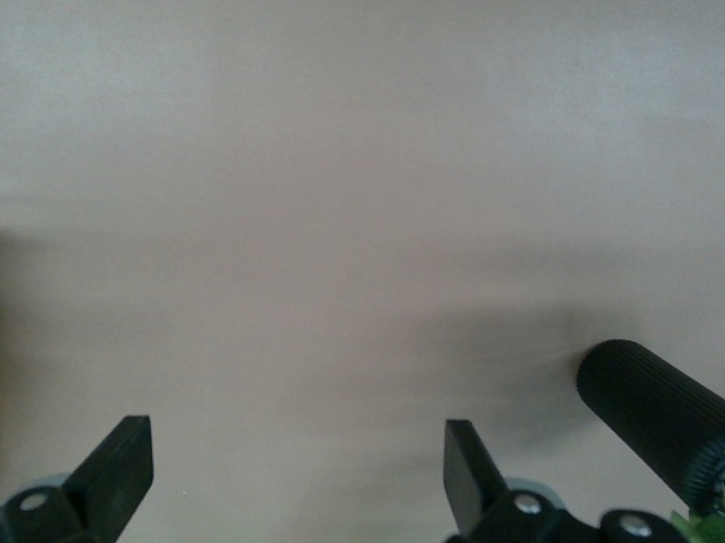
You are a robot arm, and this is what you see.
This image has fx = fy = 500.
Q: How far off are the gripper fingertips from the black ribbed cylinder located at (684, 430)? Roughly is fine.
A: 42 cm.
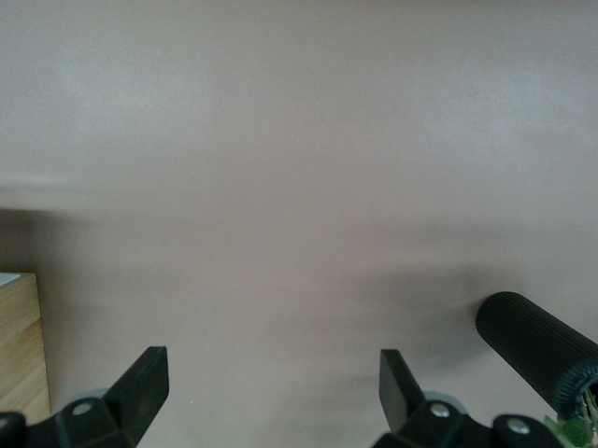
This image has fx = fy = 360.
Q: How far off are the gripper fingertips from the black ribbed cylinder located at (553, 357)? Roughly is fine.
A: 42 cm.
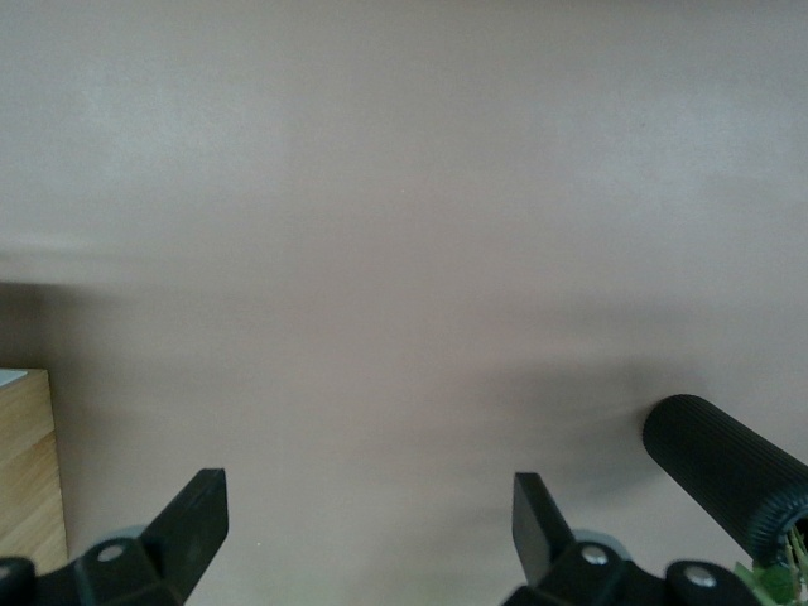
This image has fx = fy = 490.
Q: How far off are the gripper fingertips from the black ribbed cylinder located at (748, 482)? Roughly is fine.
A: 42 cm.
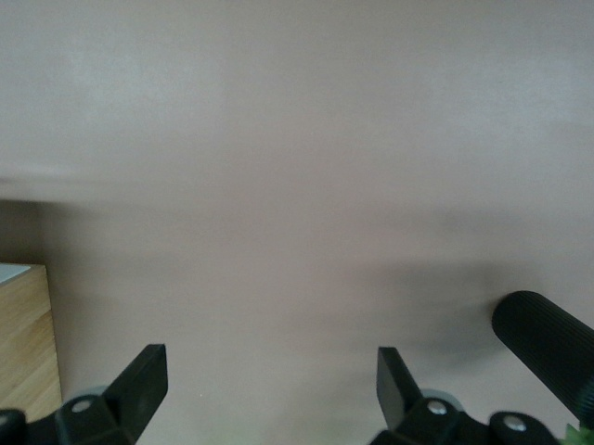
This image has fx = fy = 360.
Q: How far off are the gripper fingertips from the black ribbed cylinder located at (553, 343)? Roughly is fine.
A: 44 cm.
